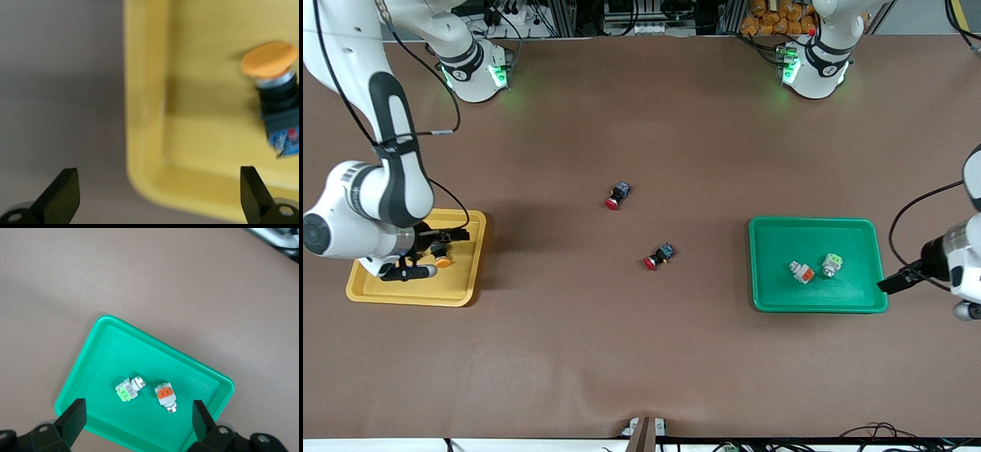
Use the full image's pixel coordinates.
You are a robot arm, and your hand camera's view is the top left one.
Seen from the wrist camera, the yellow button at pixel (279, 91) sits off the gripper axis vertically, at 4.4 centimetres up.
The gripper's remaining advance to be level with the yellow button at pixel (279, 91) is 2.5 centimetres.
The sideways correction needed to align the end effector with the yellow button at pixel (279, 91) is 7.9 centimetres right.
